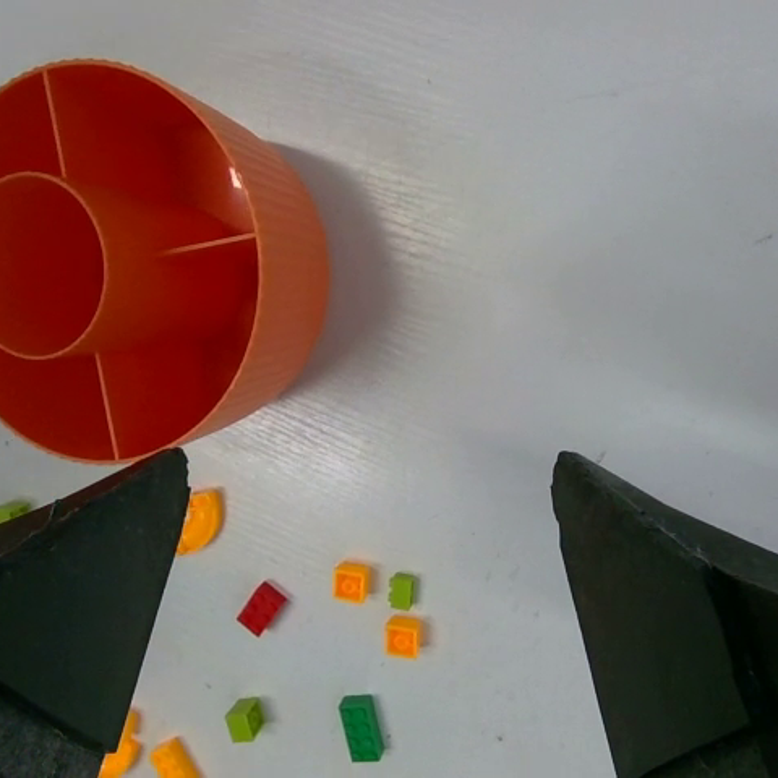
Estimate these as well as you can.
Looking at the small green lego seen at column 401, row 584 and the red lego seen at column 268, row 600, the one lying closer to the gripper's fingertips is the small green lego.
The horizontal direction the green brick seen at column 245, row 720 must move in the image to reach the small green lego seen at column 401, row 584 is right.
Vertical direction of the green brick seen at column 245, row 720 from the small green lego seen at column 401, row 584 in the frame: down
